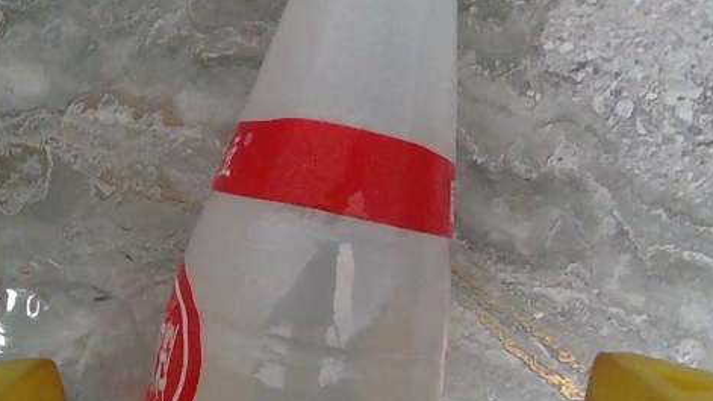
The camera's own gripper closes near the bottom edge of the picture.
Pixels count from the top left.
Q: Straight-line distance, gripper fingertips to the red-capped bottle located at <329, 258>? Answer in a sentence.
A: The red-capped bottle located at <329, 258> is located 21 mm from the end effector's fingertips.
